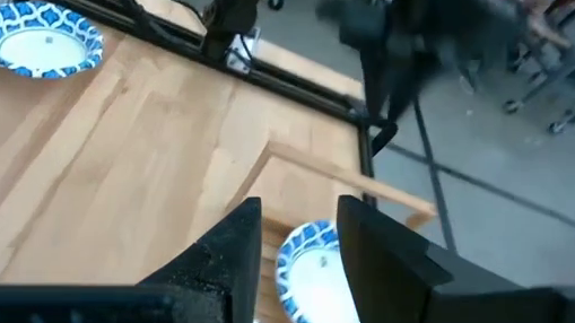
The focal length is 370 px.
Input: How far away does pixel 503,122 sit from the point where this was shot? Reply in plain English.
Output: Looking through the camera, pixel 503,122 is about 330 centimetres away.
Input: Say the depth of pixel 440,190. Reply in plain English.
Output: The picture puts pixel 440,190 at a depth of 231 centimetres.
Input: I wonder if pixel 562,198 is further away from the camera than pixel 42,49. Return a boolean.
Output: true
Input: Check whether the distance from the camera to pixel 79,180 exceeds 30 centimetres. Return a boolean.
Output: true
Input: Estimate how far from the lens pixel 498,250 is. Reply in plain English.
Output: The camera sees pixel 498,250 at a depth of 220 centimetres.
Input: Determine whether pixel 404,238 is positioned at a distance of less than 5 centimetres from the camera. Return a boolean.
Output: false
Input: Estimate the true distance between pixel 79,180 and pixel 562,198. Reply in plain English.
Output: The Euclidean distance from pixel 79,180 to pixel 562,198 measures 339 centimetres.
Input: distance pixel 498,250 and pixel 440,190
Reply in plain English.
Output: Pixel 498,250 and pixel 440,190 sit about 45 centimetres from each other.
